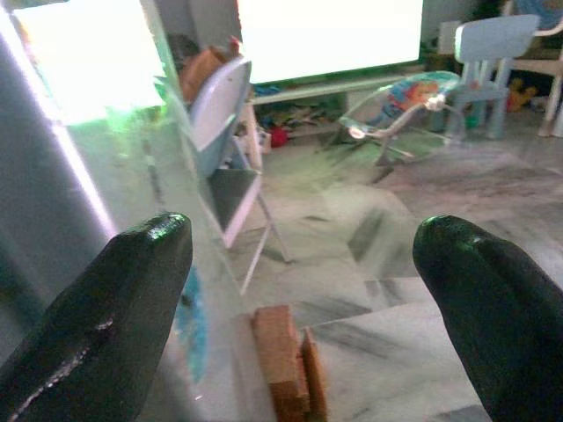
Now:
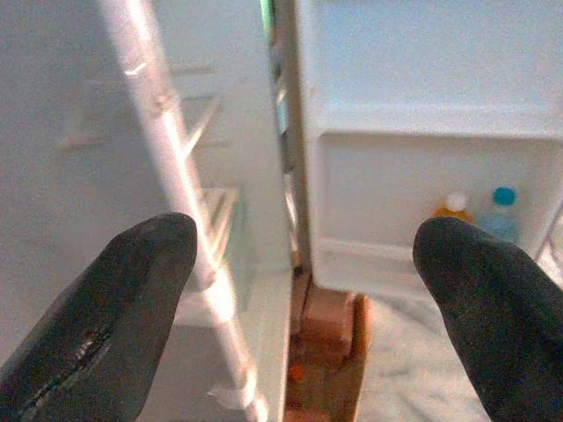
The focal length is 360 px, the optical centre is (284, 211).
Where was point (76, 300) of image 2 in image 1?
on the gripper
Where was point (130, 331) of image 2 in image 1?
on the gripper
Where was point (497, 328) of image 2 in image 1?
on the gripper
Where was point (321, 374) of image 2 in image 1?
out of view
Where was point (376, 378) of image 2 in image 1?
out of view
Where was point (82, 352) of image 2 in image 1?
on the gripper
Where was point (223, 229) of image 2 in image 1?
hidden
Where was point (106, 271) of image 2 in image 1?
on the gripper
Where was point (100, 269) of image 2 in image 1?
on the gripper
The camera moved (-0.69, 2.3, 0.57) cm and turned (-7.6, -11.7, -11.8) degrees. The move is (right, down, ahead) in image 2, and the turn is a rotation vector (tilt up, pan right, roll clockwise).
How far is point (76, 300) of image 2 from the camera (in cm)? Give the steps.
Match in image 1: it moves with the camera, so can't triangulate
Depth ≈ 6.2 cm
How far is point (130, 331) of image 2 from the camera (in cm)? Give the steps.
Match in image 1: it moves with the camera, so can't triangulate
Depth ≈ 6.6 cm
